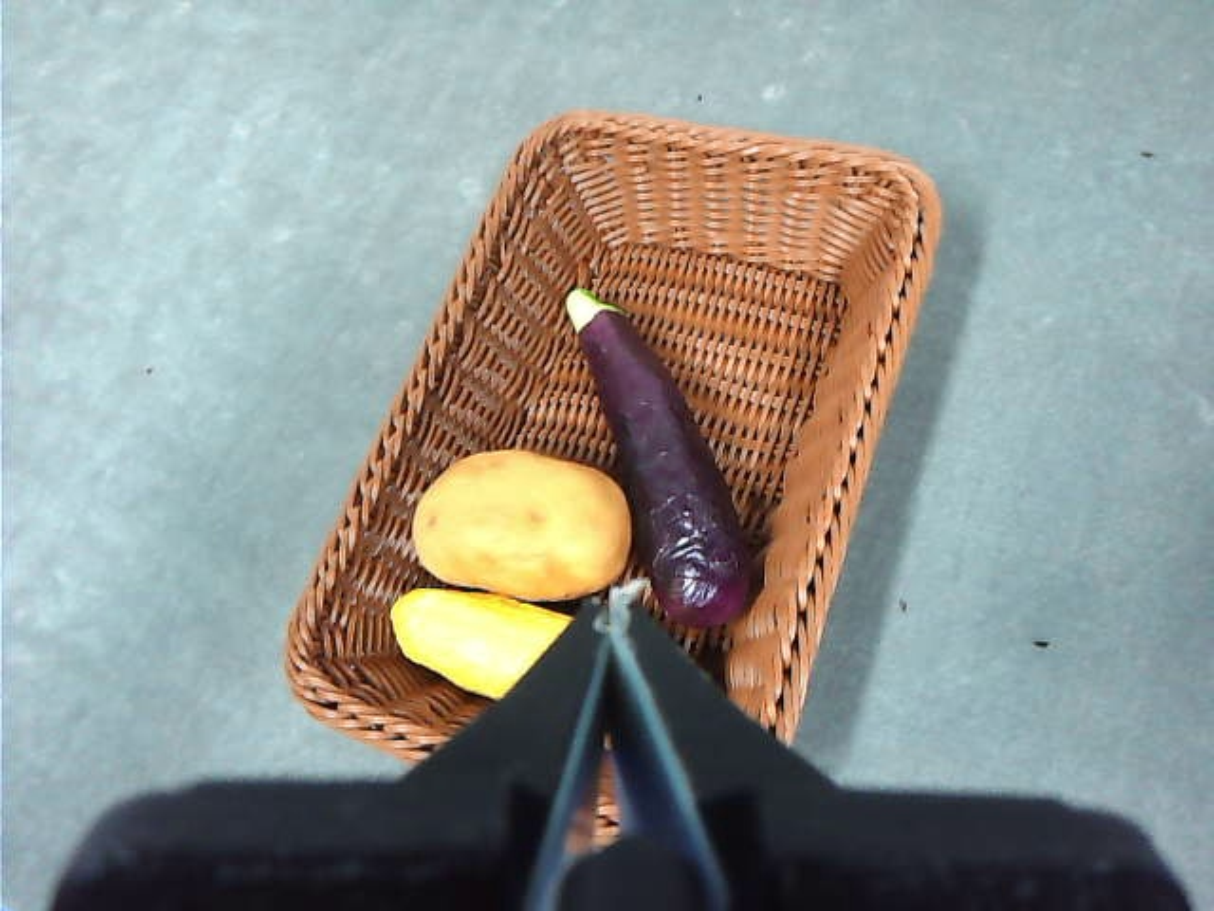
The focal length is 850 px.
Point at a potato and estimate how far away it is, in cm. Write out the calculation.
Pixel: (516, 522)
Opposite edges: (418, 503), (628, 545)
Size in pixels = √((628 - 418)² + (545 - 503)²) = 214 px
Physical size ≈ 8.7 cm
Distance = focal length · physical size / size in pixels = 850 · 8.7 / 214 = 34.6 cm
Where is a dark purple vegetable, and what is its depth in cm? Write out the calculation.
Pixel: (693, 551)
Opposite edges: (621, 465), (702, 438)
Size in pixels = √((702 - 621)² + (465 - 438)²) = 85 px
Physical size ≈ 3.5 cm
Distance = focal length · physical size / size in pixels = 850 · 3.5 / 85 = 35.0 cm
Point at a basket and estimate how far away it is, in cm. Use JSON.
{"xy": [765, 257], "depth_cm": 41.2}
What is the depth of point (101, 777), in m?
0.393
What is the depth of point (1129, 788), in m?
0.317
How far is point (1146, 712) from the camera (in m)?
0.324
